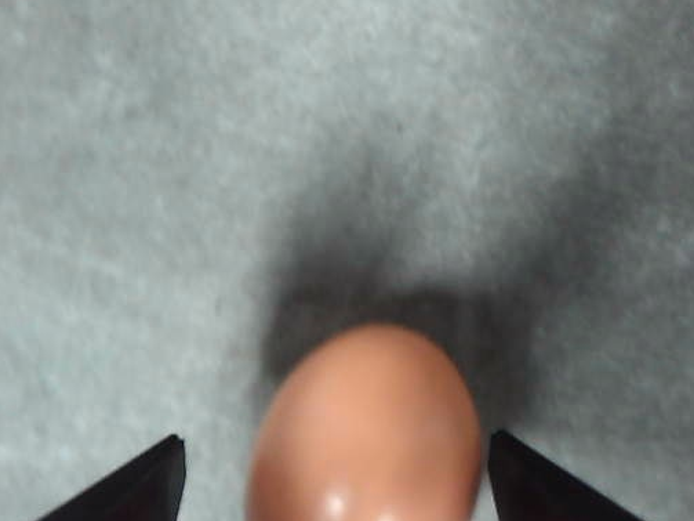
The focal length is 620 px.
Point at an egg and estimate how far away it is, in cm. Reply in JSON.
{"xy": [367, 467], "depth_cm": 10.4}
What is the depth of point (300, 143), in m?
0.14
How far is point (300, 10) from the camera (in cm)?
13.8
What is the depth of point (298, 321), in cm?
14.2
